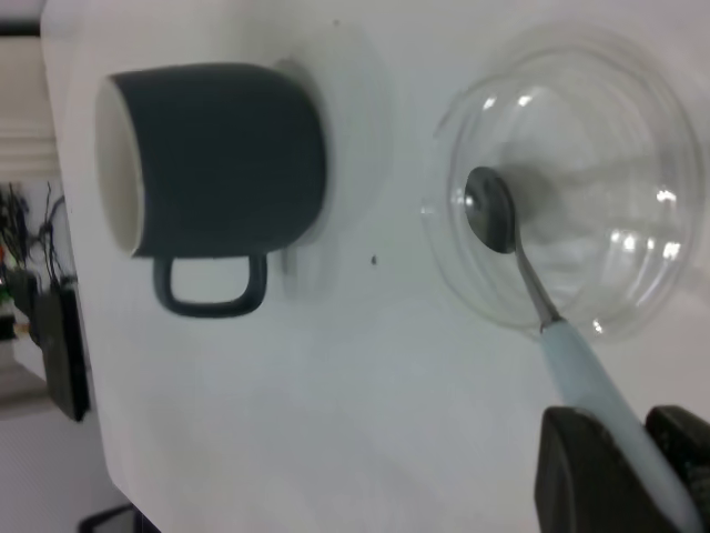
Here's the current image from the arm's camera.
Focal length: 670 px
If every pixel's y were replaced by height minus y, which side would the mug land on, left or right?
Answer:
left
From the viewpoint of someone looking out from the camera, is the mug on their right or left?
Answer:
left
